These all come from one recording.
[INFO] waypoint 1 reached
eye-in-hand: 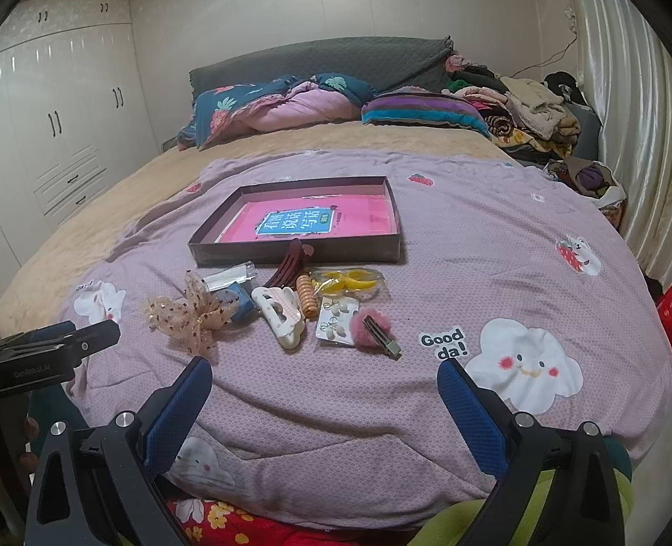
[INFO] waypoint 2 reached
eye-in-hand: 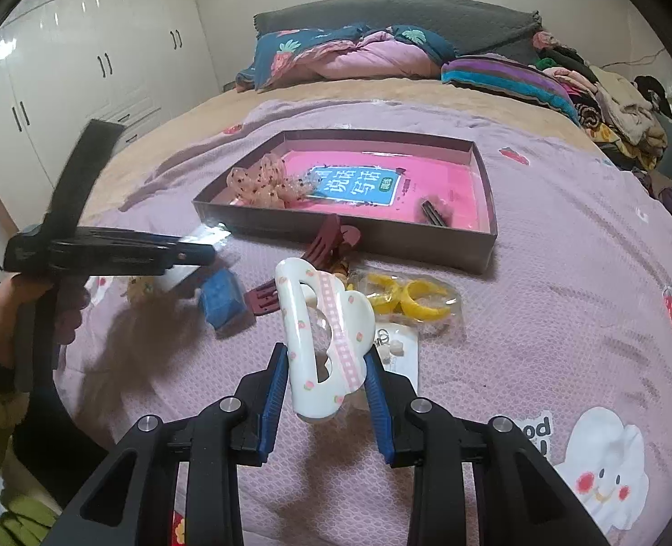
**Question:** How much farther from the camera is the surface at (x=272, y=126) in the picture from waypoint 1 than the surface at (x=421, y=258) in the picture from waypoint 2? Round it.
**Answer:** 42 inches

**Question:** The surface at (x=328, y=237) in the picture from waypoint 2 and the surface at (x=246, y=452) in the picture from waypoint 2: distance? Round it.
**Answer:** 6 inches

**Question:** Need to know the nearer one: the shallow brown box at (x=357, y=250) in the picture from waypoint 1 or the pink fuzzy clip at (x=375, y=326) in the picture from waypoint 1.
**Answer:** the pink fuzzy clip

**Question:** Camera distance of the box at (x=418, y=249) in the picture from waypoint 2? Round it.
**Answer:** 9 inches

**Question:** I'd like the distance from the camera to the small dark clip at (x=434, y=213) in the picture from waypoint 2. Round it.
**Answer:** 9 inches

